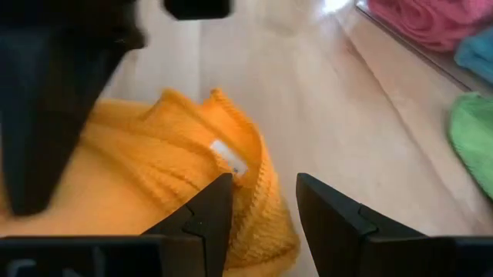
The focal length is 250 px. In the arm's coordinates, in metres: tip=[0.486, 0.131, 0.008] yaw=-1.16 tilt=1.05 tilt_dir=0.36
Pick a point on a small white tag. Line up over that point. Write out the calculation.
Small white tag: at (229, 161)
Spot straight below the gripper: (267, 183)
Gap right in the image: about -0.017 m
Gap up in the image: about 0.014 m
Image right, in the arm's axes = (cos(yaw), sin(yaw)) = (cos(-1.16), sin(-1.16)) = (0.399, -0.917)
Image up, in the arm's axes = (-sin(yaw), cos(yaw)) = (0.917, 0.399)
Move = gap right * image right + gap up * image up = -0.017 * (0.399, -0.917) + 0.014 * (0.917, 0.399) = (0.006, 0.021) m
New position = tip + move = (0.486, 0.131) + (0.006, 0.021) = (0.492, 0.152) m
Length of the move = sqrt(0.006^2 + 0.021^2) = 0.022 m
Lined up before the move (within 0.02 m)? 0.022 >= 0.02, so no
